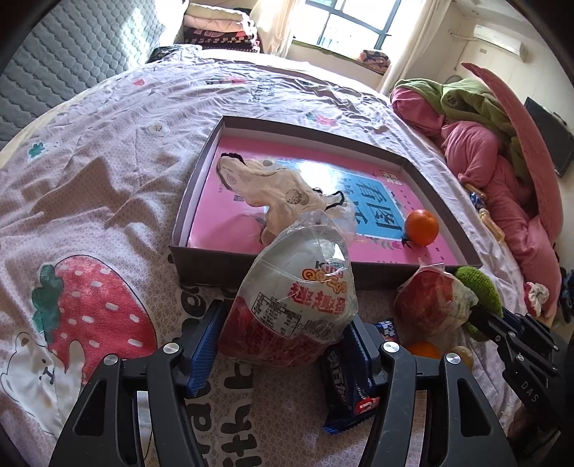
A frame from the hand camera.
From the viewpoint of this photo, the point at (349, 335) is 85mm away.
Depth-wise, the point at (350, 144) exceeds the point at (147, 412) by 224mm.
As far as I can tell, the point at (447, 255) is 214mm from the camera.
The point at (118, 333) has a depth from the camera of 93mm.
Depth-wise, the point at (324, 205) exceeds the point at (285, 397) by 37mm.
